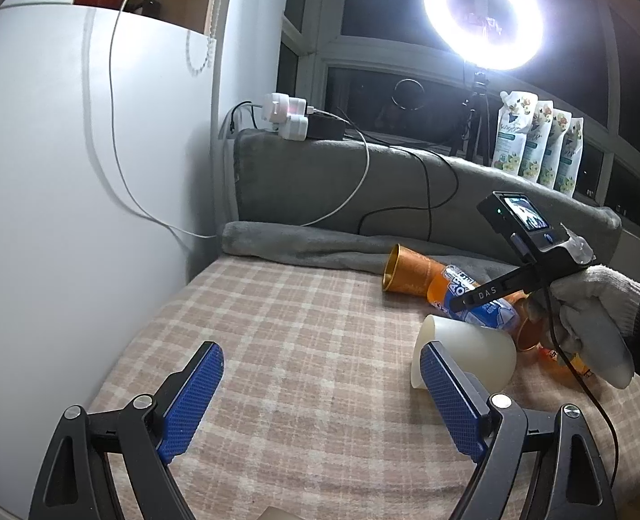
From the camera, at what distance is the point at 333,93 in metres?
1.047

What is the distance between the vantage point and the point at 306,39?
0.861 metres

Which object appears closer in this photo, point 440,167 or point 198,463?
point 198,463

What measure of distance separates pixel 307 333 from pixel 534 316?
0.249 m

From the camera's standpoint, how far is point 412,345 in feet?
0.982

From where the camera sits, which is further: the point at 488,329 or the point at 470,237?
the point at 470,237

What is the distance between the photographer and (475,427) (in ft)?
0.196

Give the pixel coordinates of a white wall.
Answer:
(57, 195)

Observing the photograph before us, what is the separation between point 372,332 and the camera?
317 mm

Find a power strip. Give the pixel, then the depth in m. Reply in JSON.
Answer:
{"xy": [291, 118], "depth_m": 0.383}

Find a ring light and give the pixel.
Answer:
(485,15)

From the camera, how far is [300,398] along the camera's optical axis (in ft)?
0.742

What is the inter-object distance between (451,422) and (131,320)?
386 mm

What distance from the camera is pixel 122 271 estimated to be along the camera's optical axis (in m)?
0.288

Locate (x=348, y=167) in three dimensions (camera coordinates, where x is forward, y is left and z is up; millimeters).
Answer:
(421, -45, 147)

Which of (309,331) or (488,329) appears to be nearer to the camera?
(488,329)

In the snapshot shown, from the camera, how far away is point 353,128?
0.429m

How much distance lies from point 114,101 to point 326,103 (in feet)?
3.382

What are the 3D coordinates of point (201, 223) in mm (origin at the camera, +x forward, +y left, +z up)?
(473, 217, 67)

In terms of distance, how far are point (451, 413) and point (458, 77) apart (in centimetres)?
125.0
